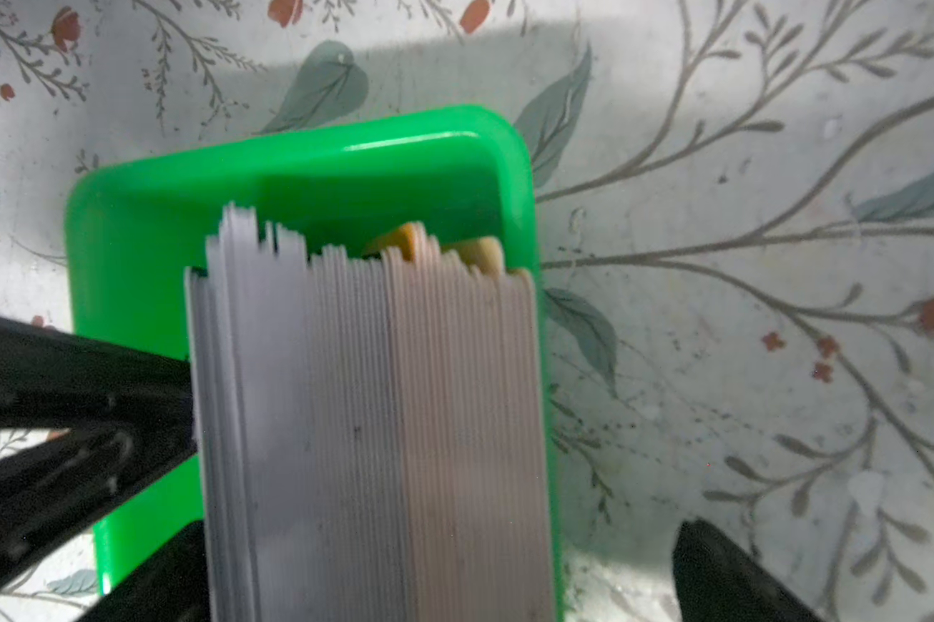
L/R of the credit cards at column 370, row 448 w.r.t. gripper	Left.
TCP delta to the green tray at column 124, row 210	7 centimeters to the left, 5 centimeters up and 3 centimeters forward.
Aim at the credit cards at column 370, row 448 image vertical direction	Up.
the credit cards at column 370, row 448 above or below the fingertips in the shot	Above.
